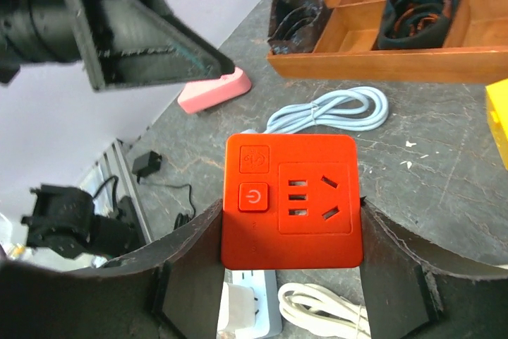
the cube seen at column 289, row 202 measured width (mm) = 58
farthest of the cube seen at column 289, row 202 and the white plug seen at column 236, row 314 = white plug
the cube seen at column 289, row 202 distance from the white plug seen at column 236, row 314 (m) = 0.210
